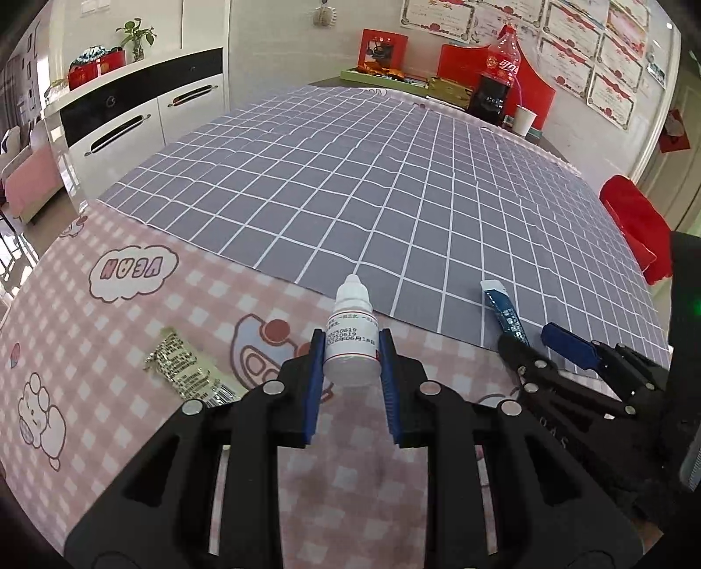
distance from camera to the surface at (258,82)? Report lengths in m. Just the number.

1.040

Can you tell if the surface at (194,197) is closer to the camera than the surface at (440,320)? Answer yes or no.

No

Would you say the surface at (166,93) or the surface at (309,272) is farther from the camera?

surface at (166,93)

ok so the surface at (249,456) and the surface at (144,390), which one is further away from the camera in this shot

surface at (144,390)

